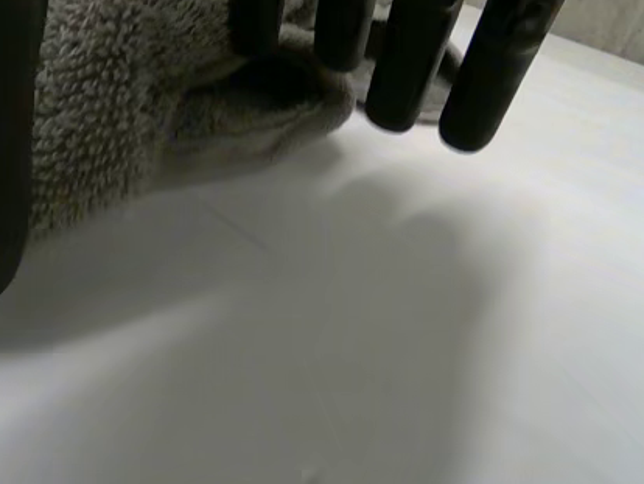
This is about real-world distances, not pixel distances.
spatial distance the spot at 338,380 to the spot at 350,402: 0.9cm
camera depth of the spot at 618,394: 25.4cm
Distance (the spot at 178,480, the spot at 254,383): 4.4cm
